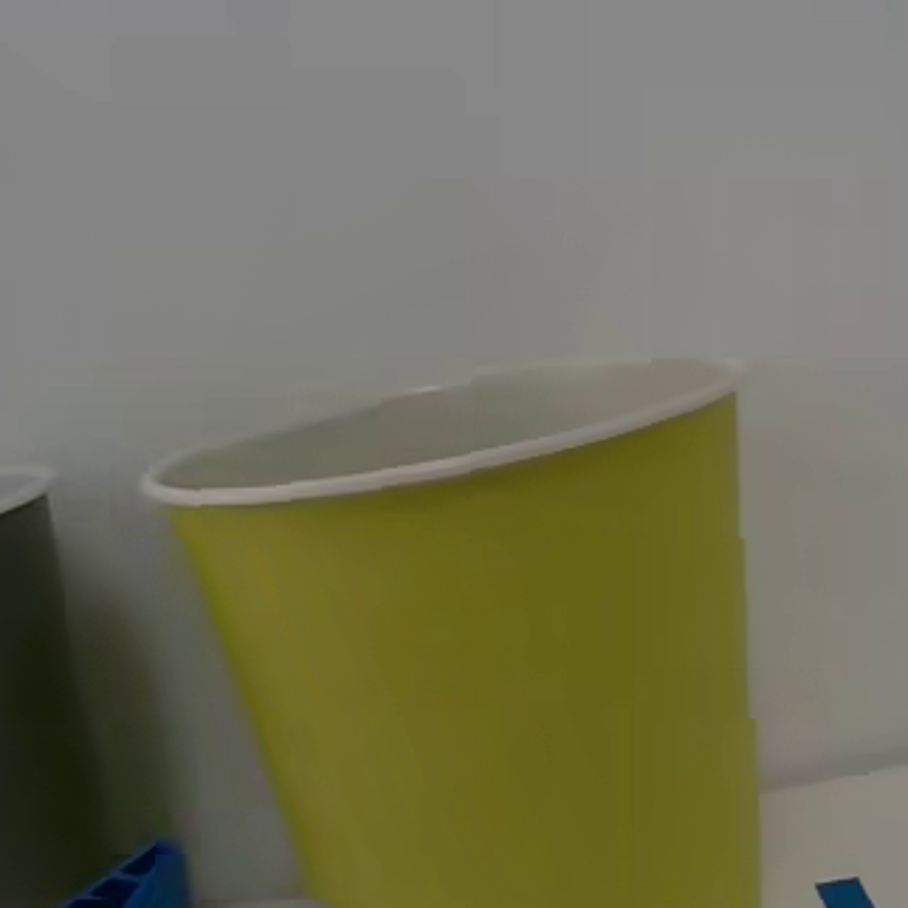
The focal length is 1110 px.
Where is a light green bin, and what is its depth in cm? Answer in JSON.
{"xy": [500, 740], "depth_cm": 32.8}
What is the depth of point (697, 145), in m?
0.473
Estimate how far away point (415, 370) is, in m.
0.487
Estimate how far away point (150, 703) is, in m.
0.516
